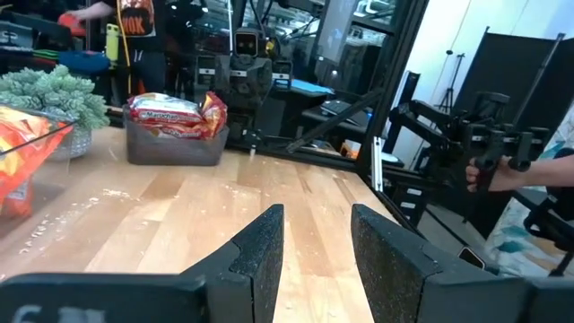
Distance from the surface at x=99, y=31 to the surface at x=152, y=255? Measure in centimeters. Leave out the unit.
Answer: 337.7
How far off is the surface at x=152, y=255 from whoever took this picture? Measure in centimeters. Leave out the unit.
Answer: 33.1
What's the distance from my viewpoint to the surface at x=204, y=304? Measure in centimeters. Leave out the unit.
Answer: 3.6
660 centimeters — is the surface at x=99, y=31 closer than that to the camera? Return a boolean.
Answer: true
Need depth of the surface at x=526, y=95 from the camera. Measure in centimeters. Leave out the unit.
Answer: 195.3
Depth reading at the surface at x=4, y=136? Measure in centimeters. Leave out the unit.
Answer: 31.1
